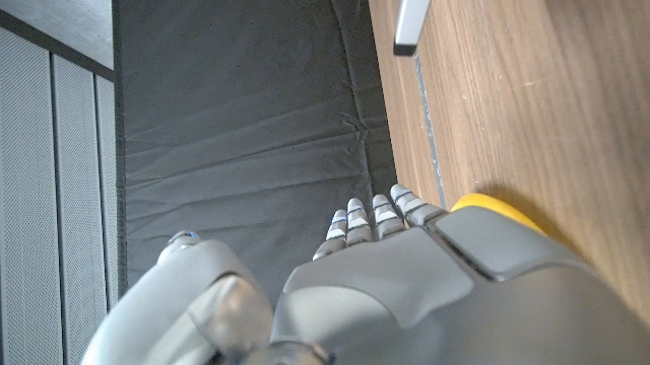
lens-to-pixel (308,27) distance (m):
0.681
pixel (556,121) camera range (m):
0.141
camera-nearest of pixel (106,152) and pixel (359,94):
pixel (359,94)
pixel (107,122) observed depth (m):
1.386
